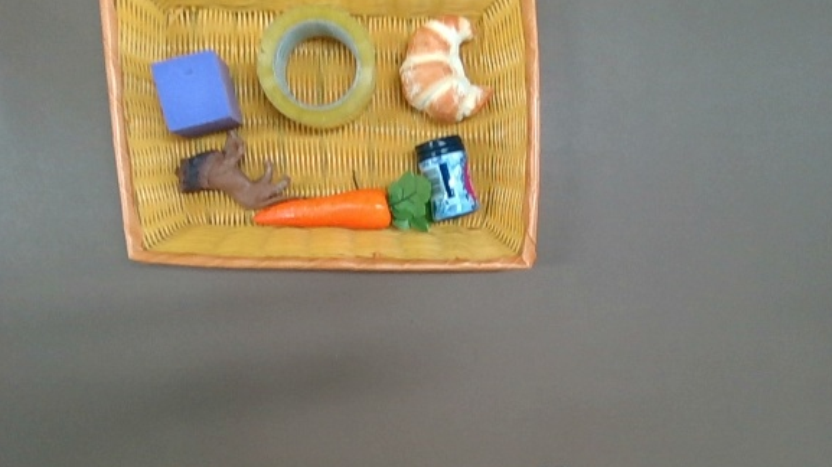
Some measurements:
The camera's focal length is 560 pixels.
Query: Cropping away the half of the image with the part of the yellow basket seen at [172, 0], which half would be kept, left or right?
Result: right
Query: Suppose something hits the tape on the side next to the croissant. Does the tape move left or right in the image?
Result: left
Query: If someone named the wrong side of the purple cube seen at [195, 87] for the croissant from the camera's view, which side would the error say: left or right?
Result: left
